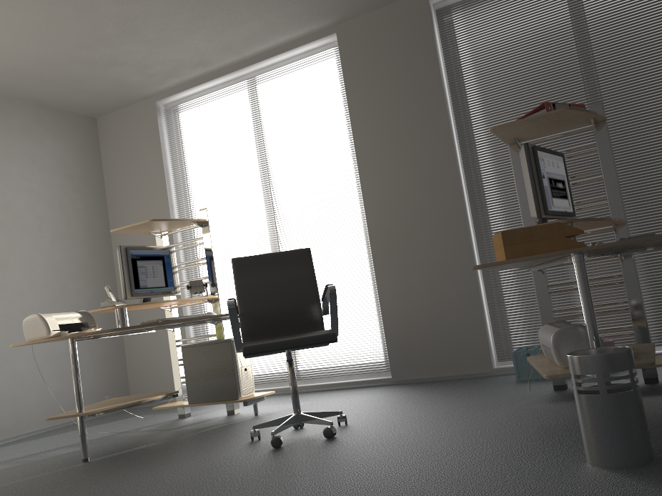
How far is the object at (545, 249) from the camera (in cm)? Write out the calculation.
Opposite edges: (495, 255), (582, 243)
Actual span ≈ 35.7 cm
Span in pixels = √((582 - 495)² + (255 - 243)²) = 88 px
Focal length ≈ 630 px
Distance = focal length · actual span / span in pixels = 630 · 35.7 / 88 = 255.6 cm
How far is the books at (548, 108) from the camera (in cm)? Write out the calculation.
Opposite edges: (516, 119), (585, 108)
Actual span ≈ 38.3 cm
Span in pixels = √((585 - 516)² + (119 - 108)²) = 70 px
Distance = focal length · actual span / span in pixels = 630 · 38.3 / 70 = 344.7 cm
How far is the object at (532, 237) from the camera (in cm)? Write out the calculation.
Opposite edges: (493, 243), (581, 229)
Actual span ≈ 36.3 cm
Span in pixels = √((581 - 493)² + (243 - 229)²) = 89 px
Distance = focal length · actual span / span in pixels = 630 · 36.3 / 89 = 257.0 cm
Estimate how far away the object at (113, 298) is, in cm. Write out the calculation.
Opposite edges: (100, 304), (128, 304)
Actual span ≈ 18.4 cm
Span in pixels = 128 - 100 = 28 px
Distance = focal length · actual span / span in pixels = 630 · 18.4 / 28 = 414.0 cm
